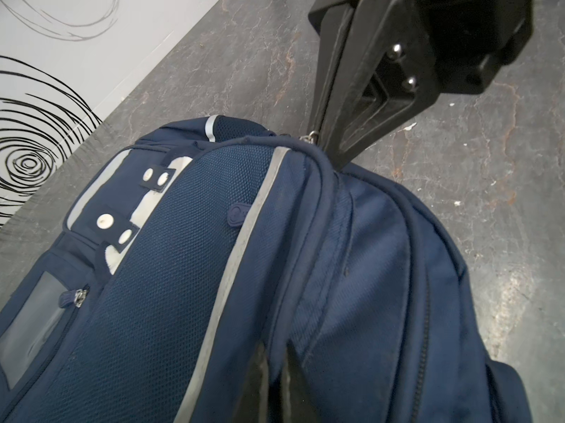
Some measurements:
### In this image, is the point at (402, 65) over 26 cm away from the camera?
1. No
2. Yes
1

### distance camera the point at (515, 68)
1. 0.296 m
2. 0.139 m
1

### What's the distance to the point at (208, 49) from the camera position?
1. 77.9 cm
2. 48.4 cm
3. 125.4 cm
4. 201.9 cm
2

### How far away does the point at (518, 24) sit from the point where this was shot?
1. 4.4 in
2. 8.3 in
1

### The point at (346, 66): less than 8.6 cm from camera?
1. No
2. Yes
1

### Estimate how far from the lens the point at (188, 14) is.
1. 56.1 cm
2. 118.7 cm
1

